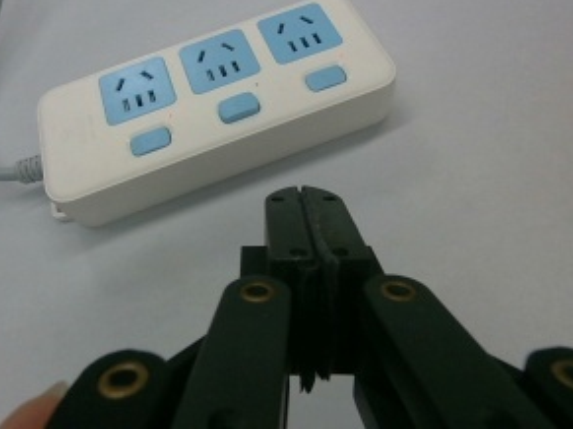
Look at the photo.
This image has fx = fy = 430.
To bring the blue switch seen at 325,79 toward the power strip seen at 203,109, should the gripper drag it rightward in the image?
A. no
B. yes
A.
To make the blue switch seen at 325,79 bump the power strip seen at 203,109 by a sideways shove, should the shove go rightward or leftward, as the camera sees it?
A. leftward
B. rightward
A.
